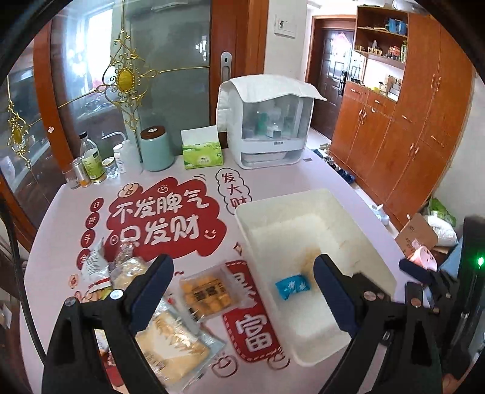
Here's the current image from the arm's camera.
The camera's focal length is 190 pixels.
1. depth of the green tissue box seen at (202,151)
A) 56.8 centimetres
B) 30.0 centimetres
A
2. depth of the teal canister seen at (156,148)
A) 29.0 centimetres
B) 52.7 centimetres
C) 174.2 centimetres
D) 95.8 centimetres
B
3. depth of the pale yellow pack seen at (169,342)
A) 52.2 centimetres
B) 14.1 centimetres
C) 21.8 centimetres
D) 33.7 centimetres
C
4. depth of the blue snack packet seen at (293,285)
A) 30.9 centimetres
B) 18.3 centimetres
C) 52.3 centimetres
A
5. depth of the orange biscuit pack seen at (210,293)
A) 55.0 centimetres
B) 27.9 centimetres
B
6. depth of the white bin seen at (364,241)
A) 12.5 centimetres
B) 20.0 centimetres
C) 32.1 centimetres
C
